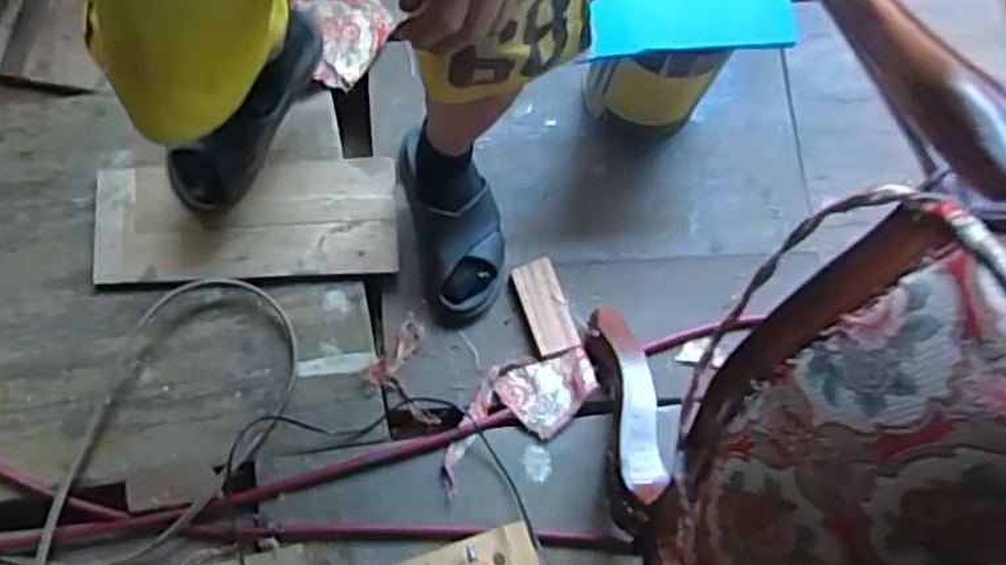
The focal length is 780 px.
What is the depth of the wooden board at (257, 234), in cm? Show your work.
Edges: (93, 228), (397, 215)
Real size ≈ 40.9 cm
Apparent size = √((397 - 93)² + (228 - 215)²) = 304 px
Distance = focal length · real size / apparent size = 780 · 40.9 / 304 = 104.9 cm
